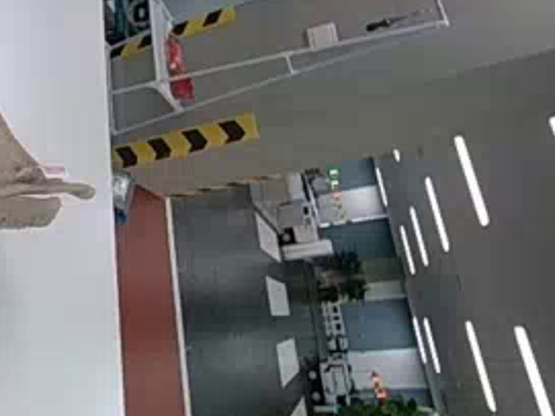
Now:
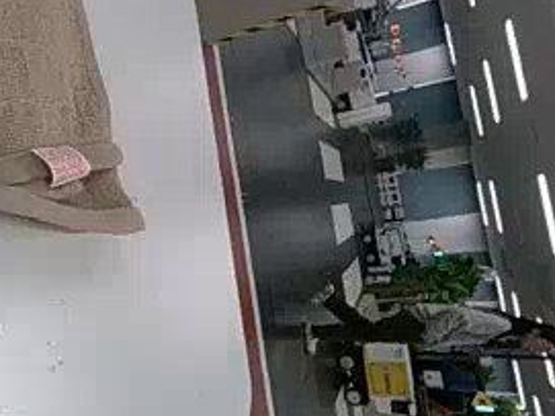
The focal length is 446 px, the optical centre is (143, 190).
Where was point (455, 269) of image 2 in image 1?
[398, 412]
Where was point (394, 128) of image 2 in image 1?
[335, 259]
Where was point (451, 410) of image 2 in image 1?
out of view
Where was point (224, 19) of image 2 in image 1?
[177, 180]
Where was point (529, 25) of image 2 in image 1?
[444, 185]
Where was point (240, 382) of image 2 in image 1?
out of view
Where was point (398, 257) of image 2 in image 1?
[343, 396]
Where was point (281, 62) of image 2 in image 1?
[230, 202]
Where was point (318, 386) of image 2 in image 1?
out of view
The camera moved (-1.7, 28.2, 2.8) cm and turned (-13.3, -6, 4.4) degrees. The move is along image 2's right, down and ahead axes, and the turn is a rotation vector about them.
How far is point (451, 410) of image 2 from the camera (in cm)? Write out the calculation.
Same point in image 1: out of view, so can't triangulate
Depth ≈ 993.1 cm
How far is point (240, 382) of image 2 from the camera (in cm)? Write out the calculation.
Same point in image 1: out of view, so can't triangulate
Depth ≈ 43.5 cm
